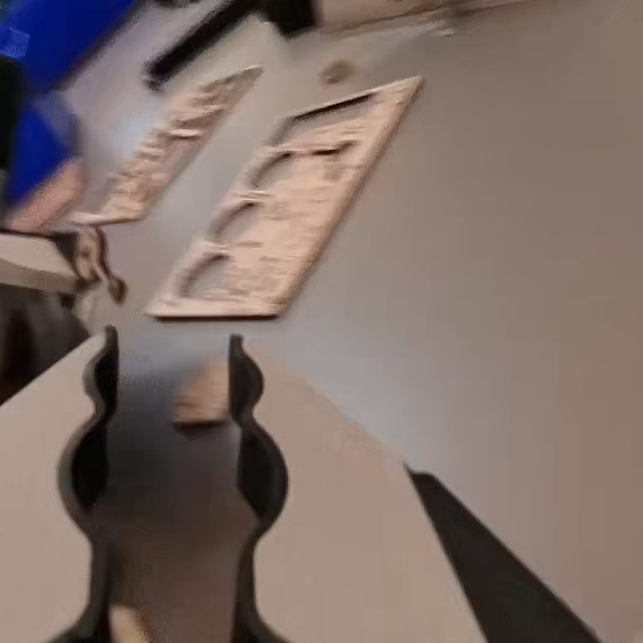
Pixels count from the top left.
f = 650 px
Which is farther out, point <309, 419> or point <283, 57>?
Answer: I'd go with point <283, 57>.
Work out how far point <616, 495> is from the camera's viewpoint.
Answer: The camera is 6.9 in from point <616, 495>.
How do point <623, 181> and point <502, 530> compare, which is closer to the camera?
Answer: point <502, 530>
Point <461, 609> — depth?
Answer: 3.0 in, roughly.
